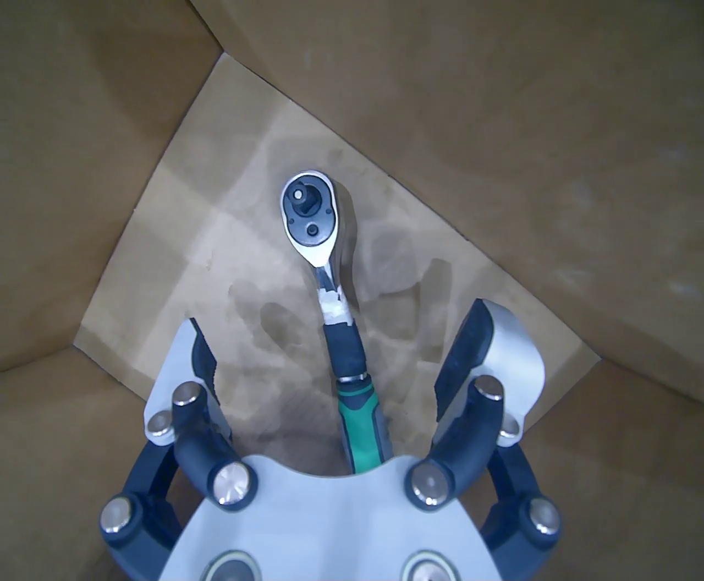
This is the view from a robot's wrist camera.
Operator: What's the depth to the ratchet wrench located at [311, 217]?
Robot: about 0.131 m
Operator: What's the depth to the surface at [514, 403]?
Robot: about 0.077 m
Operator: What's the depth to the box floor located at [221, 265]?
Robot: about 0.166 m
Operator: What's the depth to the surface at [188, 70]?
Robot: about 0.130 m
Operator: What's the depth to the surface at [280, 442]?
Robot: about 0.186 m
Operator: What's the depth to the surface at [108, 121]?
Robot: about 0.113 m
